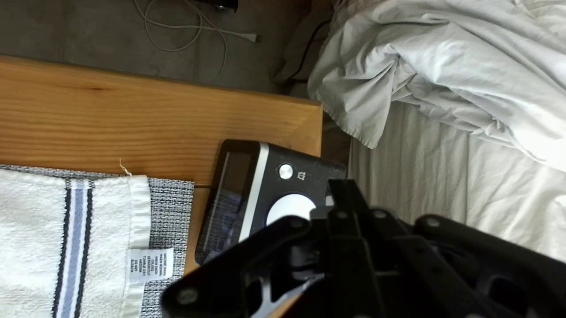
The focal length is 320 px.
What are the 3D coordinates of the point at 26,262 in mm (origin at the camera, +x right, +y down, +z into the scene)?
(-173, 68, 217)

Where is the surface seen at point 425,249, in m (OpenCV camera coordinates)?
(0.042, 0.027, 0.098)

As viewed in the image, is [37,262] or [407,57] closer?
[37,262]

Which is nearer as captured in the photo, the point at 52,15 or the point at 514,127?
the point at 514,127

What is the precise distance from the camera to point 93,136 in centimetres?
23.8

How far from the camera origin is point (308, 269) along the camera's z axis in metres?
0.12

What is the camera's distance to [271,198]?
0.22m

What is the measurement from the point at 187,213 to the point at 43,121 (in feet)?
0.39

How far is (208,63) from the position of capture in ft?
2.94

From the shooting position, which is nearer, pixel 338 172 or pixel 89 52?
pixel 338 172

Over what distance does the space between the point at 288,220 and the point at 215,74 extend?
0.85 meters

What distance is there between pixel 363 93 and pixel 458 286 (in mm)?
456

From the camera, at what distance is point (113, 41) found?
0.81 metres

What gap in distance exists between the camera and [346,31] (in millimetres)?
495

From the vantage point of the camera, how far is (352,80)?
51.4 cm

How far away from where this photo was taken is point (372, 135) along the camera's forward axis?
53.5 centimetres

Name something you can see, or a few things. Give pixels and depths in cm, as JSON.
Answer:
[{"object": "large white disc", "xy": [289, 206], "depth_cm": 22.7}, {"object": "grey mat", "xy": [172, 212], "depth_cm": 26.0}, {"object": "alarm clock", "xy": [265, 185], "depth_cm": 21.9}, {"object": "tabletop", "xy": [132, 119], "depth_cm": 24.7}, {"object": "white towel", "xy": [33, 247], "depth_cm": 21.9}, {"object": "silver button", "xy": [285, 171], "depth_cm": 22.3}]

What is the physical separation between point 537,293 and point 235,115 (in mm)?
230
